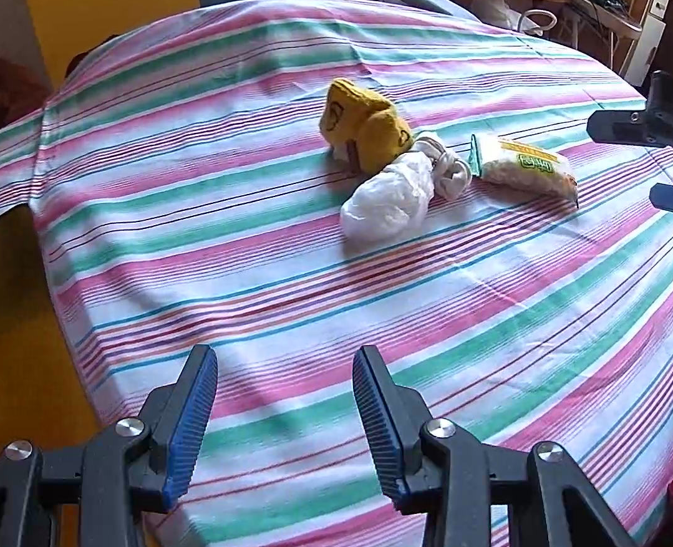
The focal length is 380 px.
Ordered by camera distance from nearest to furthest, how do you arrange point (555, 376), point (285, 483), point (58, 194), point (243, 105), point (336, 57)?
point (285, 483) < point (555, 376) < point (58, 194) < point (243, 105) < point (336, 57)

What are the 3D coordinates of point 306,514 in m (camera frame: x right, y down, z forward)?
(-0.010, 0.115, 0.156)

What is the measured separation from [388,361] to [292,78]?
285 millimetres

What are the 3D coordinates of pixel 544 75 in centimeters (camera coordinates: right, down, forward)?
(30.0, -26.5, 42.6)

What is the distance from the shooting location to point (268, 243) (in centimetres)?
24.4

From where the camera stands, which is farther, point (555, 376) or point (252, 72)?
point (252, 72)

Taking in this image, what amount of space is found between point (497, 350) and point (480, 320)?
0.070ft

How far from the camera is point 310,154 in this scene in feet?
0.967

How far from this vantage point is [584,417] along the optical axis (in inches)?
7.47

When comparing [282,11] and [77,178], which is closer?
[77,178]

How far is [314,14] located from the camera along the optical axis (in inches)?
14.09

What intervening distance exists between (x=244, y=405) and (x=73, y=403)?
4.00 inches

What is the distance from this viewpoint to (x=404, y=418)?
0.276 feet

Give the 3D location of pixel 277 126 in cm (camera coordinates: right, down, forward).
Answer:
(-4.9, -12.7, 31.2)

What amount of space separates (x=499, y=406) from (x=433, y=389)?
0.042 metres

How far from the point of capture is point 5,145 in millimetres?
283

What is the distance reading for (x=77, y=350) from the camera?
7.46 inches

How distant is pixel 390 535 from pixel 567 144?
0.387 metres

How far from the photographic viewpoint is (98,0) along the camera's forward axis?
0.535 meters

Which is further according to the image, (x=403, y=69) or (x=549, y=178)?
(x=403, y=69)

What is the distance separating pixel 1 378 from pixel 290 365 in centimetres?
19.1

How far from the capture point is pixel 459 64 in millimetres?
405

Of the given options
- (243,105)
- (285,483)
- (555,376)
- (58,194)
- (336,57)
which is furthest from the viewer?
(336,57)
